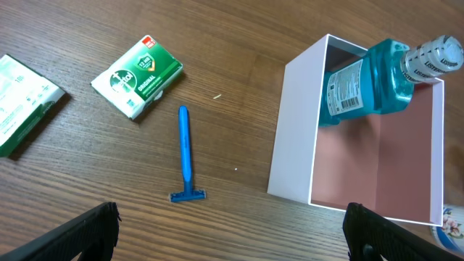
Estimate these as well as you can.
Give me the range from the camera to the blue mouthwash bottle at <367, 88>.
I'd estimate 25.7 centimeters.
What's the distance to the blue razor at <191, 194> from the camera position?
Approximately 27.7 centimeters.
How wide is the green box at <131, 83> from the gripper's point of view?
My estimate is 5.8 centimeters.
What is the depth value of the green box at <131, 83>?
Depth: 25.6 centimeters.
